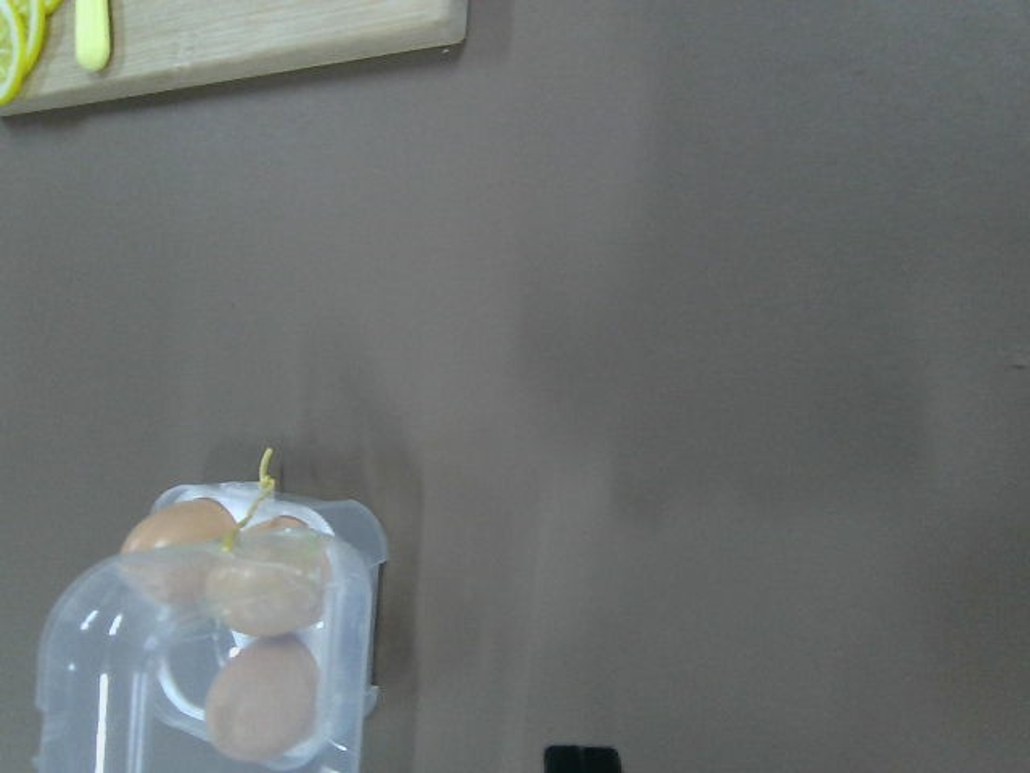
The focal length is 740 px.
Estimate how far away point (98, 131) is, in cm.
39.7
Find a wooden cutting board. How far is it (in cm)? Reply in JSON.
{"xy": [169, 44], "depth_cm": 34.9}
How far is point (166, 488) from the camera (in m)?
0.37
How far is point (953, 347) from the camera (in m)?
0.22
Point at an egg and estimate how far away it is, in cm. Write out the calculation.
Location: (259, 707)
Edges: (206, 699), (316, 699)
Size in pixels = 316 - 206 = 110 px
True size ≈ 3.8 cm
Distance from the camera = focal length · true size / size in pixels = 740 · 3.8 / 110 = 25.6 cm
